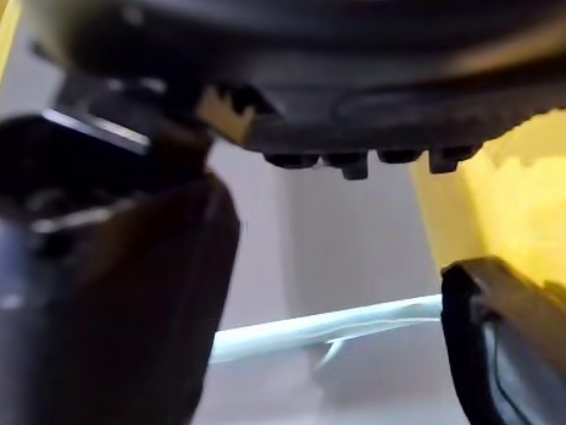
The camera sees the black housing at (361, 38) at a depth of 4.6 cm.
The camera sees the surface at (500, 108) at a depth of 5.8 cm.
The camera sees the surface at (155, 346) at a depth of 6.3 cm.
